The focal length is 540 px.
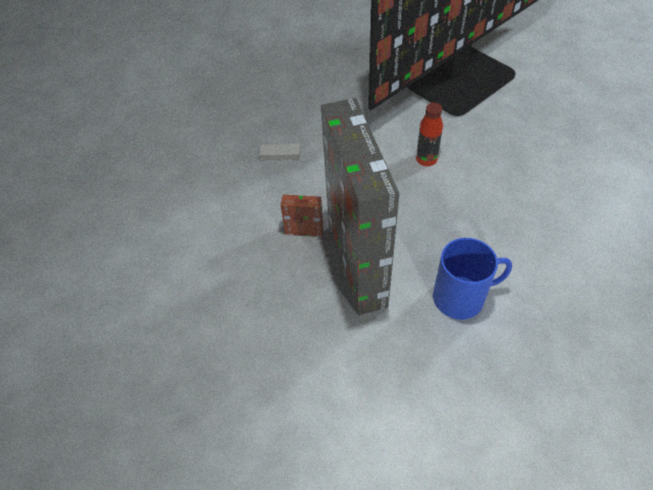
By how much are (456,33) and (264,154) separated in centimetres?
47.1

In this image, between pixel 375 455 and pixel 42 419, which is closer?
pixel 375 455

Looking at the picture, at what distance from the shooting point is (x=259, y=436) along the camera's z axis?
797 mm

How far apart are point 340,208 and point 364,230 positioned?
0.117 metres

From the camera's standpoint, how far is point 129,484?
30.11 inches

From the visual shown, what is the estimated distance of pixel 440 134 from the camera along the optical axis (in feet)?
3.421

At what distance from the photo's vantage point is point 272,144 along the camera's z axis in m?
1.138

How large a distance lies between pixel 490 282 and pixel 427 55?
51.9cm

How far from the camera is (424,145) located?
41.78 inches

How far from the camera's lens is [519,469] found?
75.4cm

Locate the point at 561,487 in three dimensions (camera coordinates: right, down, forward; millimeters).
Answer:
(321, 331, 738)

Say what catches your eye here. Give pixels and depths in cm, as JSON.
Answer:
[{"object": "monitor", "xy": [432, 42], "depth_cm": 108.0}, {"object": "bottle", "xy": [430, 136], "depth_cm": 103.9}, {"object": "box", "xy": [359, 204], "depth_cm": 67.8}, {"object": "block", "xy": [280, 151], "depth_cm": 112.5}]

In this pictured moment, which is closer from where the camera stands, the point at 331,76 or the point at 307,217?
the point at 307,217

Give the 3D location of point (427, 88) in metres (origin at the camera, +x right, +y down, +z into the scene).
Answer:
(0.229, -0.357, 1.235)

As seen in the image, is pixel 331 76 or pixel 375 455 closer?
pixel 375 455

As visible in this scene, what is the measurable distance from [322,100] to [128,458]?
0.835 m

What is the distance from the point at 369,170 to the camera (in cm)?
70.3

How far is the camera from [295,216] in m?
0.968
